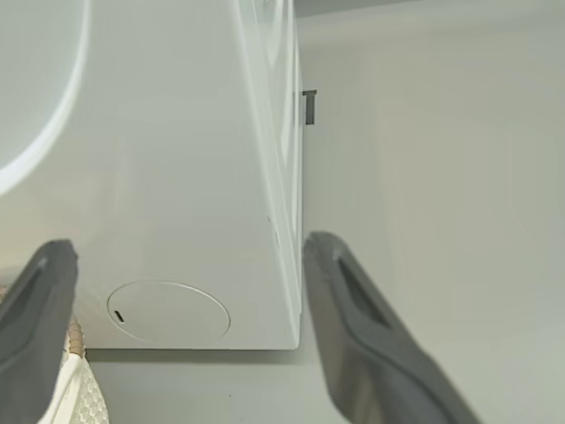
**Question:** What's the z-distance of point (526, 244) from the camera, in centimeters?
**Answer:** It's 62.2 cm away.

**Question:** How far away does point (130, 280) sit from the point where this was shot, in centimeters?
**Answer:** It's about 46.1 cm away.

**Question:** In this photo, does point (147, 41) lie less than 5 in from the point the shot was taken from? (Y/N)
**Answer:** N

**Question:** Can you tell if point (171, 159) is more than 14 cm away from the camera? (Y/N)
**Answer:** Y

